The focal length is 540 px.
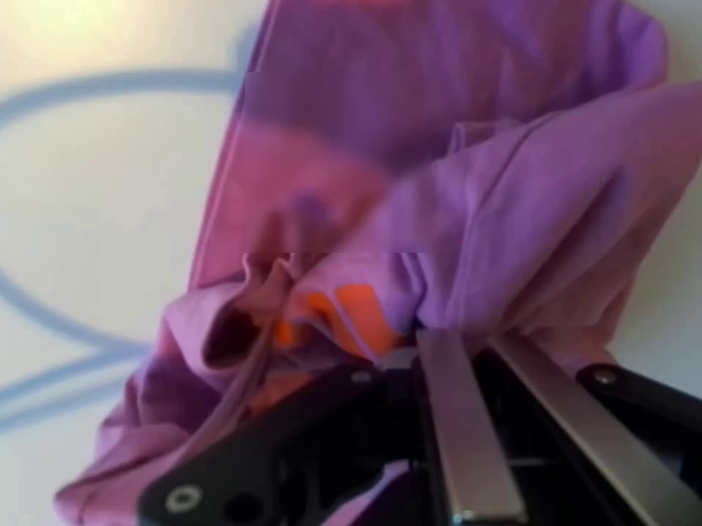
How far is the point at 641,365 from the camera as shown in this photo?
0.223 m

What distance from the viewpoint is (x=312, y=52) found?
16.4 cm

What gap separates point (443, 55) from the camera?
162 millimetres

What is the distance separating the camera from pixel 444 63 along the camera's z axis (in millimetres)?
162

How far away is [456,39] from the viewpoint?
160 millimetres

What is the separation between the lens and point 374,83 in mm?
164

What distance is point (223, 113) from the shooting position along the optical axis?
0.192m

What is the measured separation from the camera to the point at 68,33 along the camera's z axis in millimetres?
182
